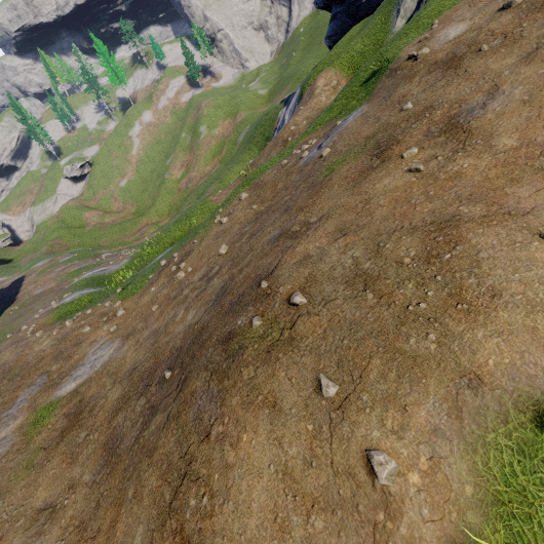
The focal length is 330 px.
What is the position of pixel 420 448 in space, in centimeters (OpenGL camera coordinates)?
(125, -149, -296)

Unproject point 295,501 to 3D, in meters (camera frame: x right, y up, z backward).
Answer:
(0.21, -2.18, -3.28)

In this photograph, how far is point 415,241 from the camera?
4.19 m

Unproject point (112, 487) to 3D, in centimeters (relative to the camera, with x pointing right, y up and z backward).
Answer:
(-258, -344, -533)

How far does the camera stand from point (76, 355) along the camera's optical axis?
10196 millimetres

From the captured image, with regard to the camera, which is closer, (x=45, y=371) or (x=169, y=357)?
(x=169, y=357)

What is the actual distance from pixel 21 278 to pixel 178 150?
37343 mm

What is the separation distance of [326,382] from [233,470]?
4.71 feet

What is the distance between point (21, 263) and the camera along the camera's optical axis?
51.3 m

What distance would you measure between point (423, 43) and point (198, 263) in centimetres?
901

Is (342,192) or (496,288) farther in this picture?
(342,192)

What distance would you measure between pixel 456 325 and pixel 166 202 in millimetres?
58243

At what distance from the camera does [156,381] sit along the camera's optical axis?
20.7 ft

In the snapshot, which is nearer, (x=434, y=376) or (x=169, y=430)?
(x=434, y=376)

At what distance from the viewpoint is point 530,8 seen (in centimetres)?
710

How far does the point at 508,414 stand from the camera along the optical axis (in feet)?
9.35

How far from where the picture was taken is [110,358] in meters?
8.96

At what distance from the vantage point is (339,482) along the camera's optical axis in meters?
3.14

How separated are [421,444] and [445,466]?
0.70 feet

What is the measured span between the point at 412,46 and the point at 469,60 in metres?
3.10

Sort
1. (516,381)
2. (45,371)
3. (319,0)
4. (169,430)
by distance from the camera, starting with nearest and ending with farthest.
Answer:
(516,381), (169,430), (45,371), (319,0)

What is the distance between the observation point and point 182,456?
4.30 meters

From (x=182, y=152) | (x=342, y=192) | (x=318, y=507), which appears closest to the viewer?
(x=318, y=507)
